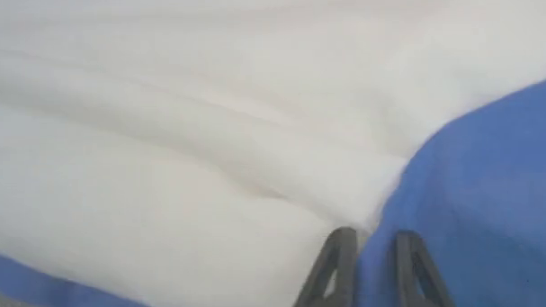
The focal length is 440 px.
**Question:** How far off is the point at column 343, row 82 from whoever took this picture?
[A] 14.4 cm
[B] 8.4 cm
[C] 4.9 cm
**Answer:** A

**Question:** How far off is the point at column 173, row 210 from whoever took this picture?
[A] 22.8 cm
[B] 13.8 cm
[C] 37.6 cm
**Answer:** B

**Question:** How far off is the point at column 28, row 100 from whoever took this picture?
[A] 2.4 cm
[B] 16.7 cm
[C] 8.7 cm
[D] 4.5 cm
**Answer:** B

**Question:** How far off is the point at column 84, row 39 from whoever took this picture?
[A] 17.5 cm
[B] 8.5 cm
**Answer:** A

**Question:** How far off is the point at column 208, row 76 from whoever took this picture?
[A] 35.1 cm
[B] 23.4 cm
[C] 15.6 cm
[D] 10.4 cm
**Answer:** C

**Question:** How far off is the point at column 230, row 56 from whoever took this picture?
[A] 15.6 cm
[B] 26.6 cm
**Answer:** A

